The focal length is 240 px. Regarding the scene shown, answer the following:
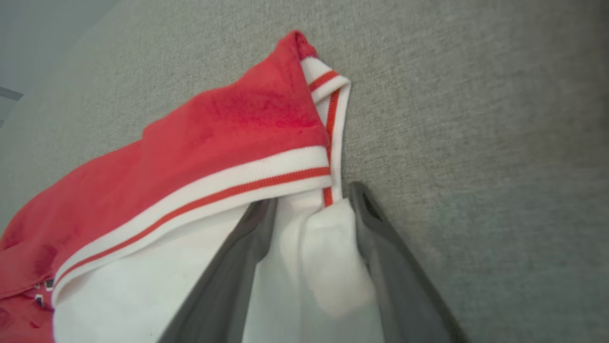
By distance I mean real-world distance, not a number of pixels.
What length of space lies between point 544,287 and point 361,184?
60 mm

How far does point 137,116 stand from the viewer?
15.1 centimetres

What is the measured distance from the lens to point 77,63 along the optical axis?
0.734ft

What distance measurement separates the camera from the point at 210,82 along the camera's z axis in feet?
0.418

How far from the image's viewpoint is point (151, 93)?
149 millimetres

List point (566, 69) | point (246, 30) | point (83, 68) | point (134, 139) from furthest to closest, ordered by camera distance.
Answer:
point (83, 68), point (134, 139), point (246, 30), point (566, 69)

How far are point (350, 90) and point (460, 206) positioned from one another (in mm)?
57

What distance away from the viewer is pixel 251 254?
78 millimetres

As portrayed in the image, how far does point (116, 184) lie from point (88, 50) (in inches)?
7.04

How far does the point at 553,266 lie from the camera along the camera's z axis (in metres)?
0.063

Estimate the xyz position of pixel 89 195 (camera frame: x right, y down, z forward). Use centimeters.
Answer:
(-13.2, 1.5, 13.9)

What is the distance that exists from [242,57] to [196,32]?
48 millimetres

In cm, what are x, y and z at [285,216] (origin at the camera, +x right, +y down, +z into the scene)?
(-0.8, 1.9, 9.5)

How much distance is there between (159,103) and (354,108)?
122 millimetres

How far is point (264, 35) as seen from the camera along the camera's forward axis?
118 millimetres

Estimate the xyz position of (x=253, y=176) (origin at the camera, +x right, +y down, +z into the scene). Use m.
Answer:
(-0.020, 0.003, 0.092)

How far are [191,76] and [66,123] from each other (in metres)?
0.171

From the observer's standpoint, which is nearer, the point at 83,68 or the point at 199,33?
the point at 199,33

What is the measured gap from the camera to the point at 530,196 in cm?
6.8

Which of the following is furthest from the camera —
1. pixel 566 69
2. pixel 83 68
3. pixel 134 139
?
pixel 83 68

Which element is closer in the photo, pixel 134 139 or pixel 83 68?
pixel 134 139

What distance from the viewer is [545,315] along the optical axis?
2.46 inches

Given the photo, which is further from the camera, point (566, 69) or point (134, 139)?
point (134, 139)
